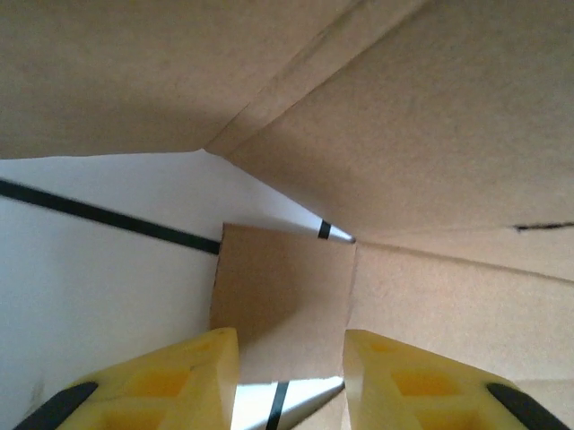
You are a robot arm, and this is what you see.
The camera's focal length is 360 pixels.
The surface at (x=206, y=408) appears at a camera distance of 6 cm.
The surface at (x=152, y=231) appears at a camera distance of 9 cm.
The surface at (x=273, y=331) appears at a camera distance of 11 cm.
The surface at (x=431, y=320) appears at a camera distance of 14 cm.
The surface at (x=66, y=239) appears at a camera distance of 8 cm.
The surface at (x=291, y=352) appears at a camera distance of 11 cm.
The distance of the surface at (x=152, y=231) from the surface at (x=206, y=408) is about 5 cm.
